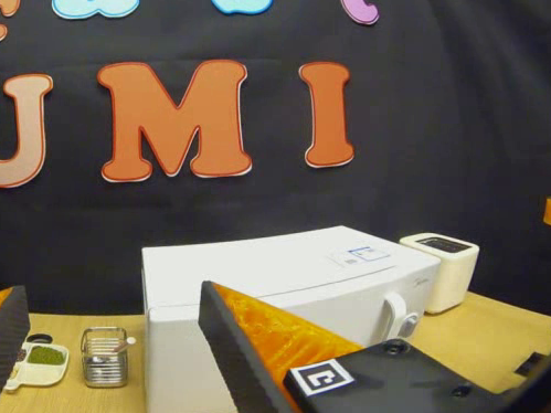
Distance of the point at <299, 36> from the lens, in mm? Its depth is about 854mm.
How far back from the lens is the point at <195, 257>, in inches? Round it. Depth: 22in.
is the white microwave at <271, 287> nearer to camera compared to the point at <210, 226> Yes.
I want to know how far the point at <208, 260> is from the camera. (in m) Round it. It's about 0.56m away.
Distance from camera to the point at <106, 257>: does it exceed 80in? No.
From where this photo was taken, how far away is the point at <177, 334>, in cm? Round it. 35cm or so.
